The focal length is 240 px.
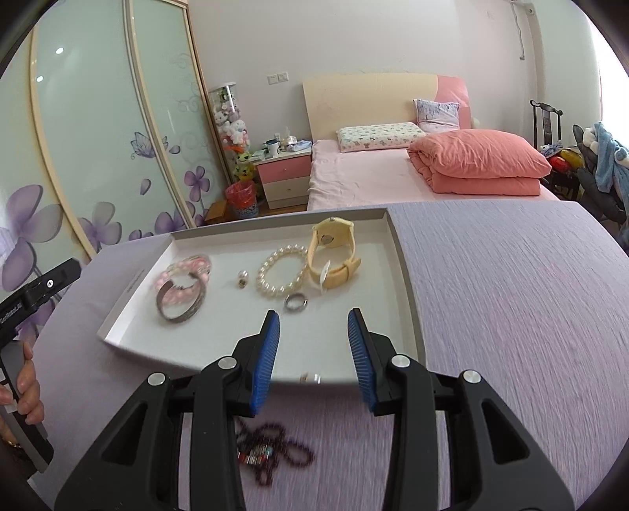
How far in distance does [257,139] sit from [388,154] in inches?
48.01

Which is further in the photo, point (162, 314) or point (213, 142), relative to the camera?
point (213, 142)

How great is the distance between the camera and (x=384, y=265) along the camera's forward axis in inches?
9.75

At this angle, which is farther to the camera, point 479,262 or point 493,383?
point 479,262

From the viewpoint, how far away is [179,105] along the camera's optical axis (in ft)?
4.52

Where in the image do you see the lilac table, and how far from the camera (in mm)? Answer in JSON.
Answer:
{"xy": [511, 315], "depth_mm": 165}

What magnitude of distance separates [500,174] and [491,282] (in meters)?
0.96

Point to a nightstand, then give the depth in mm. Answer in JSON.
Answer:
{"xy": [283, 177], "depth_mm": 1873}

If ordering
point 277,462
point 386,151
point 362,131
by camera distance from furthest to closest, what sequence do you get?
1. point 362,131
2. point 386,151
3. point 277,462

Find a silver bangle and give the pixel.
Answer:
[179, 311]

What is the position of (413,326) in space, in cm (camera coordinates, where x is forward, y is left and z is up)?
(16.1, -7.3, -5.2)

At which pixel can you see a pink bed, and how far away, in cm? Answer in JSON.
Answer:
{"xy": [393, 173], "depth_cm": 119.5}

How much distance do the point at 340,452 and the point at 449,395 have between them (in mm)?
104

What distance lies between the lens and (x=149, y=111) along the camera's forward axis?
1057 mm

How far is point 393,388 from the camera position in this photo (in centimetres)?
6.8

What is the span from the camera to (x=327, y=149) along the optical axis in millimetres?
1697

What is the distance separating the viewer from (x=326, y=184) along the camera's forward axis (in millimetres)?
1204

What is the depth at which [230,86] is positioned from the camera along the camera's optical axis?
5.205ft

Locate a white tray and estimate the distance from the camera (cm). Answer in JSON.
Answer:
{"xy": [401, 252], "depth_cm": 21.6}

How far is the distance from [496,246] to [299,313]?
24.8 centimetres

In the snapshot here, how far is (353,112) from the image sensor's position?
5.753 feet

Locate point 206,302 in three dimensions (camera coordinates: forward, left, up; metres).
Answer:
(0.249, 0.119, -0.053)

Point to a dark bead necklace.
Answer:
[271,452]
